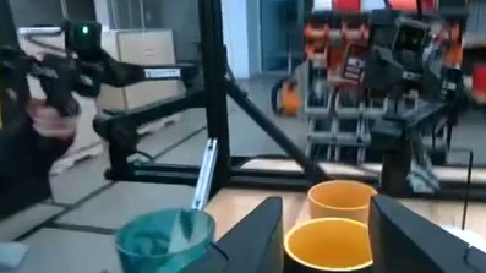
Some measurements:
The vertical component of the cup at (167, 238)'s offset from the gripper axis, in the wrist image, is 163 millimeters down.
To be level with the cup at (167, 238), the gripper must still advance 228 millimeters.
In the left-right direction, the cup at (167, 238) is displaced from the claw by 127 millimeters to the left.
